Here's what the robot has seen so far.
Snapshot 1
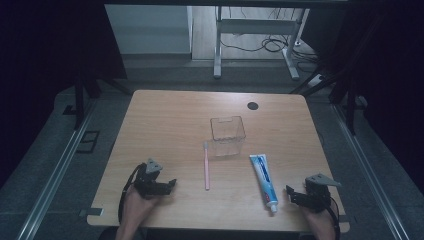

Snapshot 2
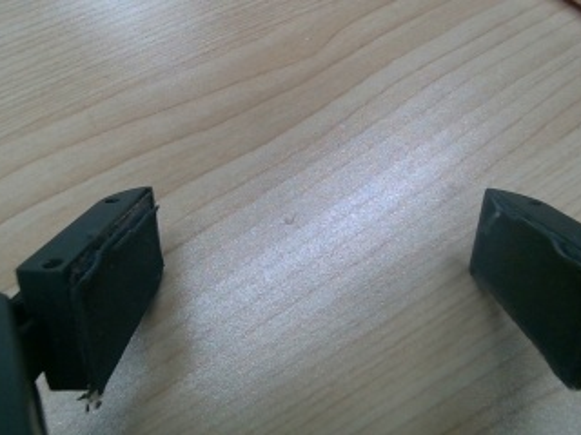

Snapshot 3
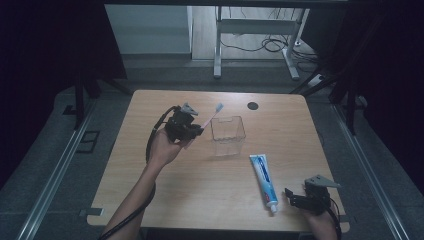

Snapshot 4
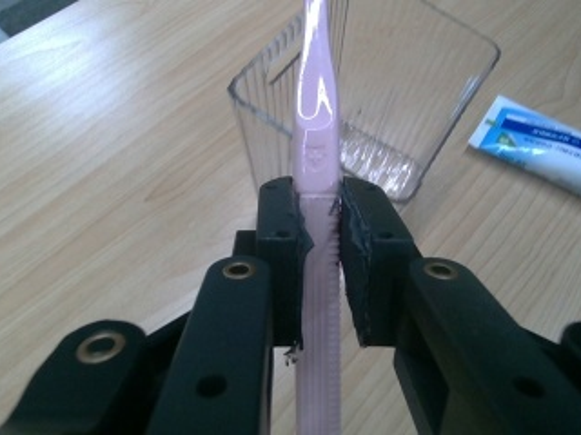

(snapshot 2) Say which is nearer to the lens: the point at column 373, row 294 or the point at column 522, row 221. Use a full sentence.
Measured from the camera, the closer of the point at column 373, row 294 and the point at column 522, row 221 is the point at column 522, row 221.
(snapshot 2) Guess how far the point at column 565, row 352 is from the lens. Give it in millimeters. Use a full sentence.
The estimated depth of the point at column 565, row 352 from the camera is 69 mm.
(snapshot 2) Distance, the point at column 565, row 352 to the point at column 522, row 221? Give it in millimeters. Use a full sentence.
The point at column 522, row 221 lies at a distance from the point at column 565, row 352 of about 25 mm.
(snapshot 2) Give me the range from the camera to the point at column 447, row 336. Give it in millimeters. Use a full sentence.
The z-distance from the camera to the point at column 447, row 336 is 96 mm.
